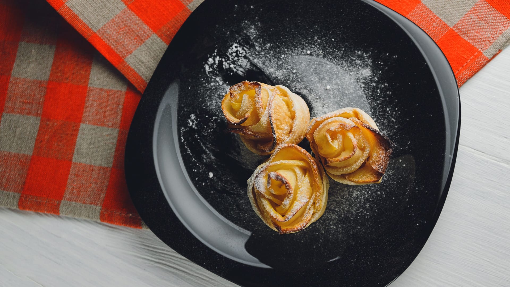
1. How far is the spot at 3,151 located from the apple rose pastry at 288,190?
Roughly 30 cm.
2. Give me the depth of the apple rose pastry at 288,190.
Roughly 27 cm.
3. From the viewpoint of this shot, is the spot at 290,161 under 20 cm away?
No.
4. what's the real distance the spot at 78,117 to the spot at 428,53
Roughly 34 cm.
